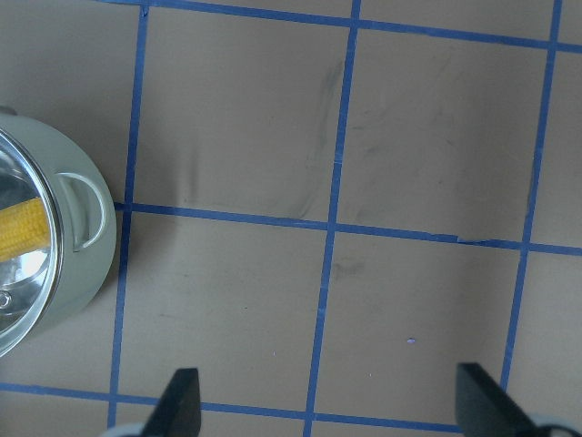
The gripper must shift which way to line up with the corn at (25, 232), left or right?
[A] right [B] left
B
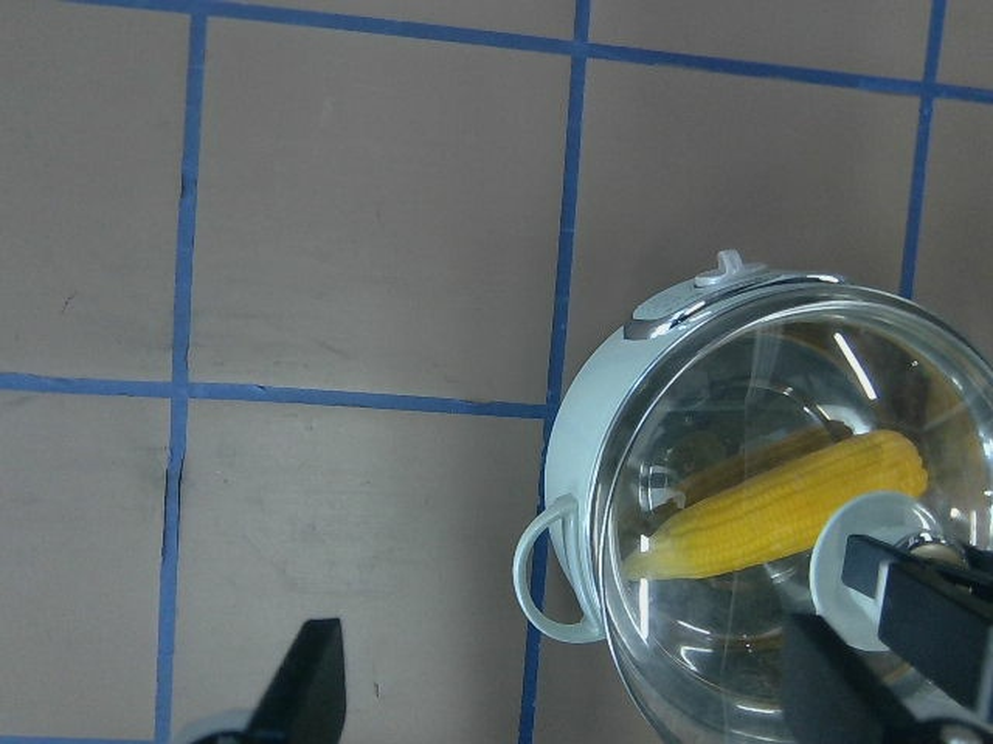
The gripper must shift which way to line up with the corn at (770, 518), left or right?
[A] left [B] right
B
